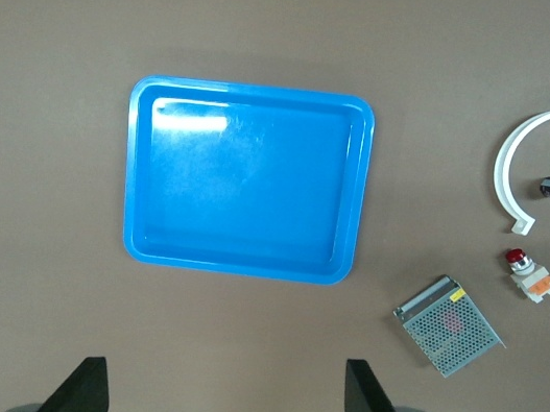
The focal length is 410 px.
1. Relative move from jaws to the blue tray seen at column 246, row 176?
Looks like 0 cm right, 10 cm up and 43 cm forward.
